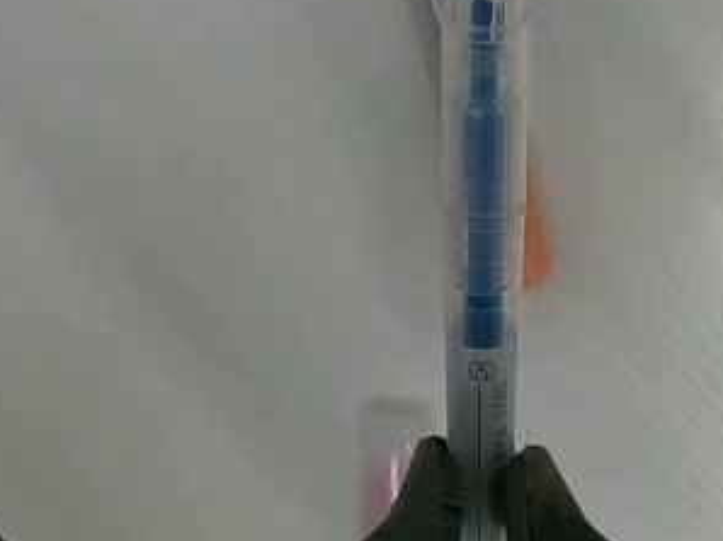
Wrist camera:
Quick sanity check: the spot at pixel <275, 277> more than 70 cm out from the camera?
no
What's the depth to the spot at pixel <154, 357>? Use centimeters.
around 35.6 cm
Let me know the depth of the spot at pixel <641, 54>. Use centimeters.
around 28.2 cm
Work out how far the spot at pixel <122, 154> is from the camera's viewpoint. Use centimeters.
around 34.3 cm
